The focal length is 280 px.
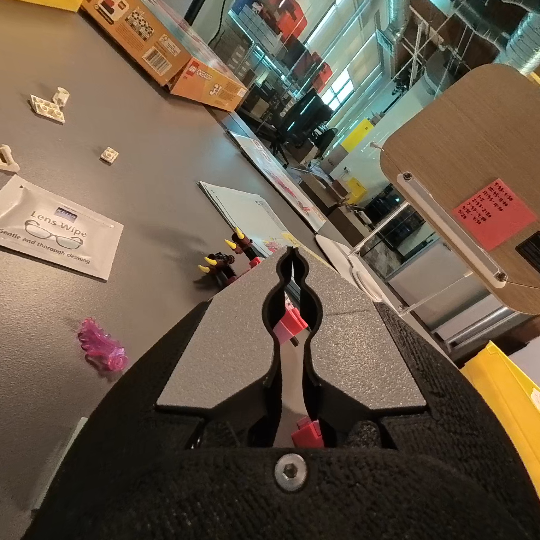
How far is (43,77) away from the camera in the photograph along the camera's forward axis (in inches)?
9.75

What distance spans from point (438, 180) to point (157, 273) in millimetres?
419

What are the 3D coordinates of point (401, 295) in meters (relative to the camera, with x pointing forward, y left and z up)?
(3.898, -1.885, -0.374)

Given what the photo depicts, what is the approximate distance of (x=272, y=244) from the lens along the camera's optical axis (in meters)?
0.323

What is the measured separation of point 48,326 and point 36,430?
0.042 m

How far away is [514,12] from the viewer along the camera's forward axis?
2920 mm

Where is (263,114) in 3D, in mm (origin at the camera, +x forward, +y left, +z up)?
(4350, 73, 2328)

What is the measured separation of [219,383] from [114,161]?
22.8 centimetres

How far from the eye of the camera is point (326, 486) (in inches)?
1.85

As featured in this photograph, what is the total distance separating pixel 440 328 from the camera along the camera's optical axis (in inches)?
145.72

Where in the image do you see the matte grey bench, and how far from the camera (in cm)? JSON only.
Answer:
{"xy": [138, 163], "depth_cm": 26.0}

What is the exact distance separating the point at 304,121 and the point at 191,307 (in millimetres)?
3998

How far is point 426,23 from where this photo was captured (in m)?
4.278

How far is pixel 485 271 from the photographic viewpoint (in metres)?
0.364

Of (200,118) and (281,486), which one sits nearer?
(281,486)

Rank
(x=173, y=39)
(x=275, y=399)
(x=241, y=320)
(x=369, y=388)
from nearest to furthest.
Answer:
(x=369, y=388)
(x=241, y=320)
(x=275, y=399)
(x=173, y=39)

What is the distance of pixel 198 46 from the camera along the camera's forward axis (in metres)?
0.489

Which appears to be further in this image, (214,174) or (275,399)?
(214,174)

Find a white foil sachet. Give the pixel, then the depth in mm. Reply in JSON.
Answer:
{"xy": [42, 227], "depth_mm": 155}
